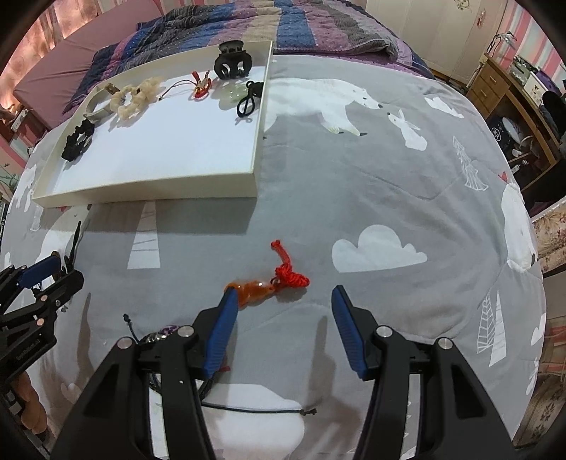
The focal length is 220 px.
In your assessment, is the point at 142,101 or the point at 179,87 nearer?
the point at 142,101

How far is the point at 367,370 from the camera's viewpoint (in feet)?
0.207

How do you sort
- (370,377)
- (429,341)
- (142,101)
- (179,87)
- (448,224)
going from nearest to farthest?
(370,377) → (429,341) → (448,224) → (142,101) → (179,87)

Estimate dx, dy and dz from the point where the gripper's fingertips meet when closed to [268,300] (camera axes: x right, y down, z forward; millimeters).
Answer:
(-11, 9, 13)

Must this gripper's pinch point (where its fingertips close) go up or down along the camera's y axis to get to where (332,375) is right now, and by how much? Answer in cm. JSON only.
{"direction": "down", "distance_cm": 6.2}

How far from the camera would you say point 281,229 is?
6.23 inches

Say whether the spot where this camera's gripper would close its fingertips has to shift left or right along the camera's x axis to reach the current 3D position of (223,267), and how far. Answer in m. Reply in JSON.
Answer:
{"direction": "left", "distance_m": 0.043}

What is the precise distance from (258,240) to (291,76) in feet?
0.695

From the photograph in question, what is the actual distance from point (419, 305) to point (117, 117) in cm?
41.1

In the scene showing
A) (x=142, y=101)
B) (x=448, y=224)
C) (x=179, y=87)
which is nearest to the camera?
(x=448, y=224)

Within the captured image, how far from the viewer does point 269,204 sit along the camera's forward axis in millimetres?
165

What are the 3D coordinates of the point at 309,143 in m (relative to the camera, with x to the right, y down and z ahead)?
(0.023, -0.080, 0.184)

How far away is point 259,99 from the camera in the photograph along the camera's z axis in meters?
0.199

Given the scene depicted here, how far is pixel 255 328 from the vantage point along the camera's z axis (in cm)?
13.5

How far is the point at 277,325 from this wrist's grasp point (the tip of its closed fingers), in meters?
0.027

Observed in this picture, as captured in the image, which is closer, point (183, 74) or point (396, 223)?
point (396, 223)

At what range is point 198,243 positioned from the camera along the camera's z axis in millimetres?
154

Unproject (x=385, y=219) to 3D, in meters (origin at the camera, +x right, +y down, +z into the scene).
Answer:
(0.081, -0.010, 0.160)

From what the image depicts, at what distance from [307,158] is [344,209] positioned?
0.179 feet

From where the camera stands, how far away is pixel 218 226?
15.9 cm

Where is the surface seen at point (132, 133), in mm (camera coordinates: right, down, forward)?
(-180, -118, 195)

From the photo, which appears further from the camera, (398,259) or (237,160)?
(237,160)

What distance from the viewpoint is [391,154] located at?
7.10 inches

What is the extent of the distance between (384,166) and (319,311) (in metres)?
0.136

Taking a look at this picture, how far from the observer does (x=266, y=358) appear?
5.07 inches

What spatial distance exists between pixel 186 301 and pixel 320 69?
30.7 cm

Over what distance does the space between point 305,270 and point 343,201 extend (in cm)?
6.2
